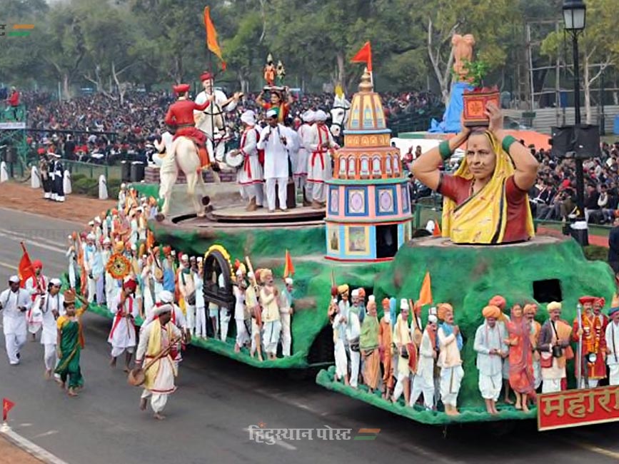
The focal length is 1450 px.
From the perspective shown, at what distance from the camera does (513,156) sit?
57.5 ft

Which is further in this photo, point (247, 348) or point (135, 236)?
point (135, 236)

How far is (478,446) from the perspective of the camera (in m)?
16.7

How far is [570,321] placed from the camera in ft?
55.7

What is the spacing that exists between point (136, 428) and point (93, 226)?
8.49 m

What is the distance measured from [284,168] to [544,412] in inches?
314

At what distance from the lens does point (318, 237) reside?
69.8ft

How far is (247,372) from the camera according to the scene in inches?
842

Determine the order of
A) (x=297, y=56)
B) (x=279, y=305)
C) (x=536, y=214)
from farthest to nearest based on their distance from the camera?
(x=297, y=56), (x=536, y=214), (x=279, y=305)

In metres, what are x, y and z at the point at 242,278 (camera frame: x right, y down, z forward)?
(-0.94, 0.66, 20.44)

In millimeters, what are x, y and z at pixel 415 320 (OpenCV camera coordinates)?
(1231, 1035, 16918)

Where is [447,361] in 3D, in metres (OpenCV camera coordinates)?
(1.54, 1.45, 16.26)

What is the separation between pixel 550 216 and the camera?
3214cm

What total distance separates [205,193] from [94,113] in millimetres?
50860

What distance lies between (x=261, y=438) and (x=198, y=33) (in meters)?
59.8

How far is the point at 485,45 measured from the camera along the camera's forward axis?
5966 centimetres

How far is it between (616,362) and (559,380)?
0.84 m

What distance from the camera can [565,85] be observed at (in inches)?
2619

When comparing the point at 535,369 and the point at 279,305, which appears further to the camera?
the point at 279,305

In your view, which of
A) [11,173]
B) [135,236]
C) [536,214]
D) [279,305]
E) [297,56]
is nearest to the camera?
[279,305]

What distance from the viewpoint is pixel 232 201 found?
25.3m

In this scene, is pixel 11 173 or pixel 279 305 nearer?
pixel 279 305

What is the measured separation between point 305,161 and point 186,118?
7.58 feet
